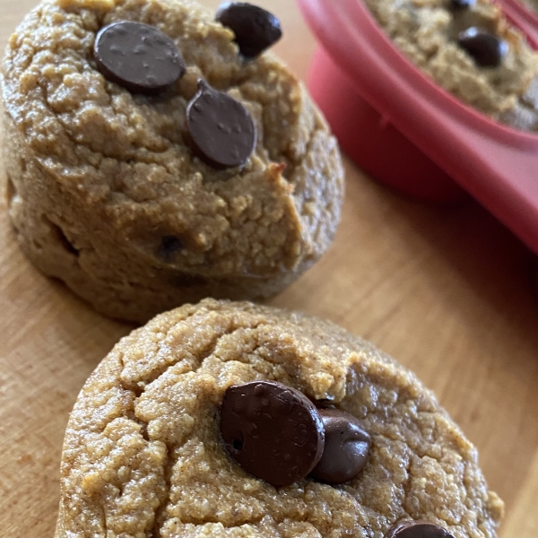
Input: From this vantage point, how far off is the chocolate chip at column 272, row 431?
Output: The distance from the camera to the chocolate chip at column 272, row 431 comes out to 10 centimeters.
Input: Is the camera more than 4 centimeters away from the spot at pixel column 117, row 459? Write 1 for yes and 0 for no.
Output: 1
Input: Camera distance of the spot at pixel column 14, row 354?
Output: The distance between the lens and the spot at pixel column 14, row 354 is 12 centimeters.
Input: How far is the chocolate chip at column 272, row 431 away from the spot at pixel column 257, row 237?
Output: A straight line from the chocolate chip at column 272, row 431 to the spot at pixel column 257, row 237 would be 3 centimeters long.
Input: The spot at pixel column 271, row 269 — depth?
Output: The camera is separated from the spot at pixel column 271, row 269 by 12 centimeters.
